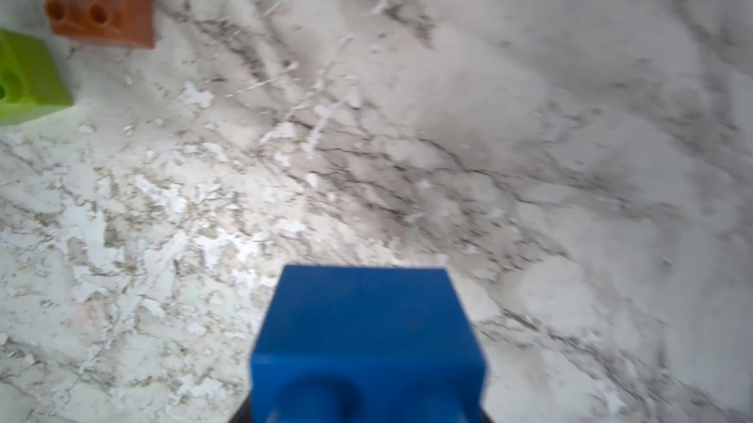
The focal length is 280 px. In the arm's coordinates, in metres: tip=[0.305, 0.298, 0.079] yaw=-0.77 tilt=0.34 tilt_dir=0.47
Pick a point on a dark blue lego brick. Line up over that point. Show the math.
Dark blue lego brick: pixel (367, 344)
Where the gripper would land: (339, 243)
Offset right in the picture ≈ -0.001 m
Offset up in the picture ≈ 0.023 m, ignoring height (the point only appears below the landing spot because of the viewpoint)
Picture right, in the arm's axes = (cos(yaw), sin(yaw)) = (cos(-0.77), sin(-0.77)) = (0.718, -0.696)
Picture up, in the arm's axes = (-sin(yaw), cos(yaw)) = (0.696, 0.718)
Move = offset right × picture right + offset up × picture up = -0.001 × (0.718, -0.696) + 0.023 × (0.696, 0.718) = (0.015, 0.017) m
Goal = tip + move = (0.305, 0.298) + (0.015, 0.017) = (0.320, 0.315) m
Length of the move = √(0.015² + 0.017²) = 0.023 m
Already lined up (within 0.02 m)? 0.023 ≥ 0.02, so no
